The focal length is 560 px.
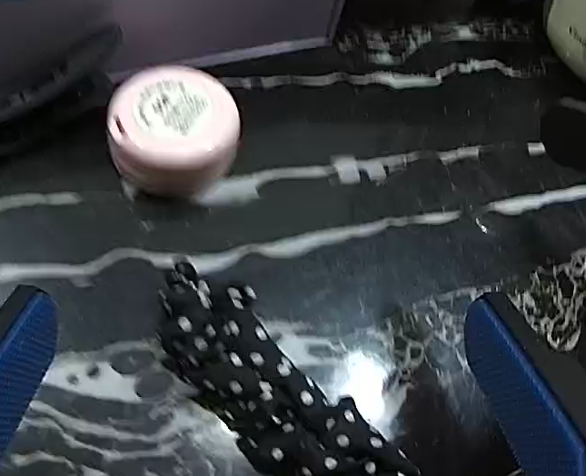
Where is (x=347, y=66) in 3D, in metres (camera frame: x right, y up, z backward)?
(0.027, 0.081, -0.257)

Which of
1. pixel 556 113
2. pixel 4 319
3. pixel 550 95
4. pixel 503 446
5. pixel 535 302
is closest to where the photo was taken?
pixel 4 319

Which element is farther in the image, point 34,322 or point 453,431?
point 453,431

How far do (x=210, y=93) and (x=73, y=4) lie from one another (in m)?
0.063

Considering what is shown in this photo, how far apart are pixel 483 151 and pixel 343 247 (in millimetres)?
90

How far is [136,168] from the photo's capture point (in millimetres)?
189

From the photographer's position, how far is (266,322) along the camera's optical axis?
18.3 centimetres

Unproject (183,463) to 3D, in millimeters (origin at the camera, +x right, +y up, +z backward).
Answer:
(-31, -68, -154)

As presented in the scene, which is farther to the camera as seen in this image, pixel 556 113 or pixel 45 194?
pixel 45 194

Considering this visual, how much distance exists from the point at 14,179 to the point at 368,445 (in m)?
0.155

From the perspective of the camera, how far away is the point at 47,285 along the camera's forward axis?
0.174 metres

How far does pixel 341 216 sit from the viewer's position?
0.692 ft

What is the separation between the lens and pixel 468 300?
0.660 feet

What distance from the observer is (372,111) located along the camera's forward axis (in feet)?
0.800

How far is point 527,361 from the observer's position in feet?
0.297

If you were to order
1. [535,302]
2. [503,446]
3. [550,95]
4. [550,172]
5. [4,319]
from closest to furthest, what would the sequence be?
1. [4,319]
2. [503,446]
3. [535,302]
4. [550,172]
5. [550,95]

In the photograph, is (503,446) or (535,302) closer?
(503,446)

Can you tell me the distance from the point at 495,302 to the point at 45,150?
172 millimetres

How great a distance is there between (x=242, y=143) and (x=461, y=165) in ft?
0.316

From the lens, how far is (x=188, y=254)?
0.190m

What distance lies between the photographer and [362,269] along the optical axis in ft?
0.657

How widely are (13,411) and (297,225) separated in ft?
0.431

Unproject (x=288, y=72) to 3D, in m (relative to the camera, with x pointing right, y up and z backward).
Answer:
(-0.002, 0.076, -0.247)
